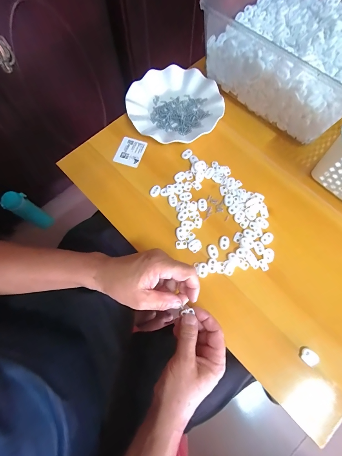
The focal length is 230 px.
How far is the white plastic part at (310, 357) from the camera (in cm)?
33.0
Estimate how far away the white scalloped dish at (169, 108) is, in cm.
46.9
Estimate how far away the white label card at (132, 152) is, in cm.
45.2
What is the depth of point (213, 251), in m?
0.38
